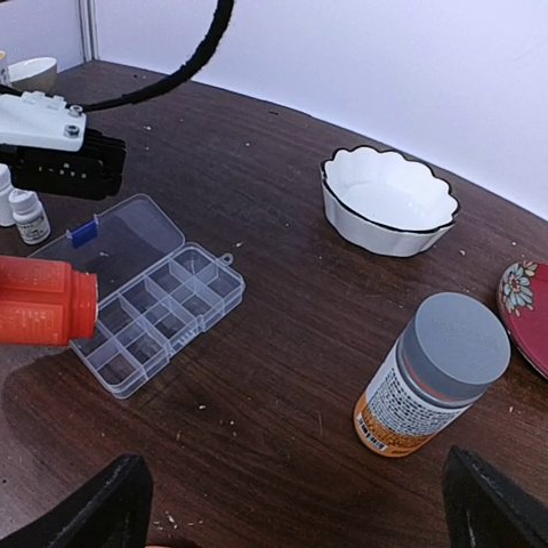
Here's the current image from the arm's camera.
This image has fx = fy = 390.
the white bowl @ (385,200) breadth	12.6 centimetres
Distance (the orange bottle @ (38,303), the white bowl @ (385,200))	33.7 centimetres
